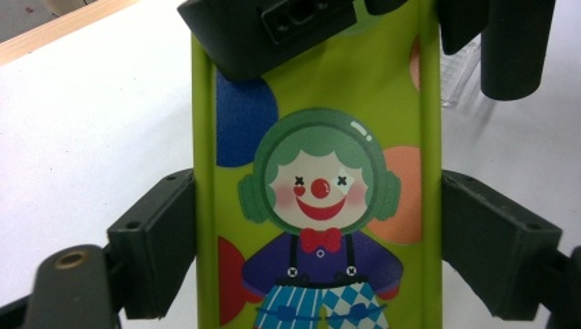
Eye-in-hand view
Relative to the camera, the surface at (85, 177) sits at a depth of 20 centimeters.
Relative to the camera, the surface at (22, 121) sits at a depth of 24 centimeters.
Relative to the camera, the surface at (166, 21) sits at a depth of 32 centimeters.
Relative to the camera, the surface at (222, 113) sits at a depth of 9 centimeters.
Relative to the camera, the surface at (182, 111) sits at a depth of 24 centimeters.
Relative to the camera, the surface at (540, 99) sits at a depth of 23 centimeters.
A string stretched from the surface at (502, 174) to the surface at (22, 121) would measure 36 centimeters.
